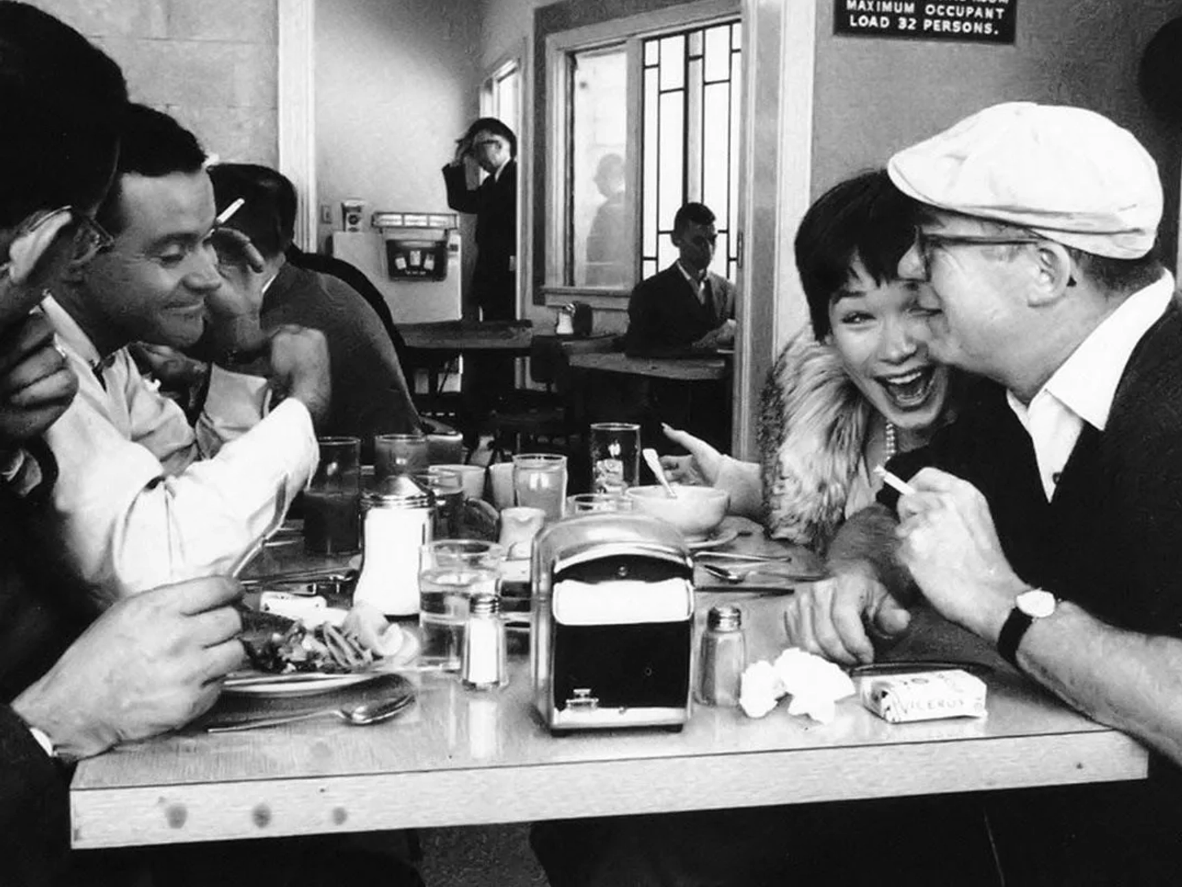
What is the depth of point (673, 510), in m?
2.256
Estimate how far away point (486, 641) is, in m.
1.445
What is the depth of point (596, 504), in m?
1.908
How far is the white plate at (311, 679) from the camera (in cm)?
138.8
